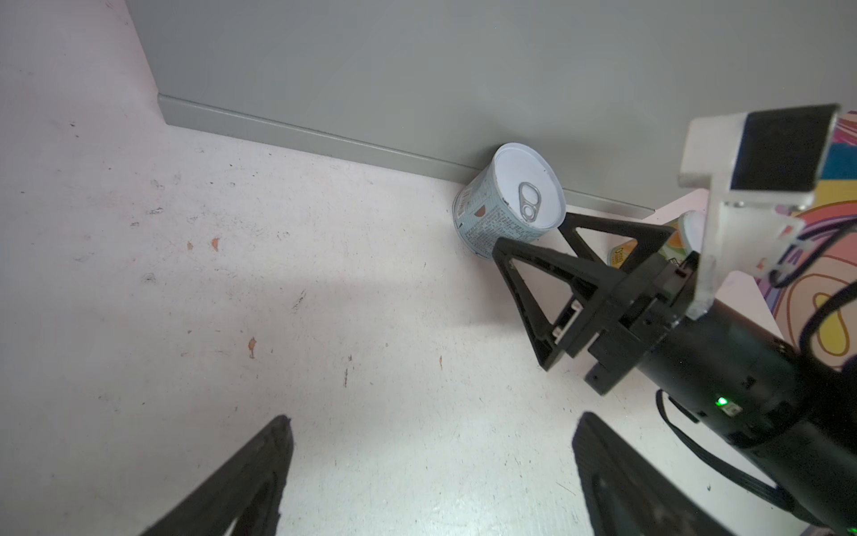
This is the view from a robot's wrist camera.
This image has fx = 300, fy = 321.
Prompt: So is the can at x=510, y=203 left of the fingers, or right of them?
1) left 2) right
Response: 2

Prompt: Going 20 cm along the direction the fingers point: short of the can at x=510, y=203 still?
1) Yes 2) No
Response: 2

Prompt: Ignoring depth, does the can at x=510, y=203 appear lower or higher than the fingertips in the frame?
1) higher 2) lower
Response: 1

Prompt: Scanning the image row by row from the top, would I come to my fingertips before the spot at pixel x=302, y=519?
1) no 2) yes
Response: 2

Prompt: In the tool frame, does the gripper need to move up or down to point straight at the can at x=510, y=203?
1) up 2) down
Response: 1

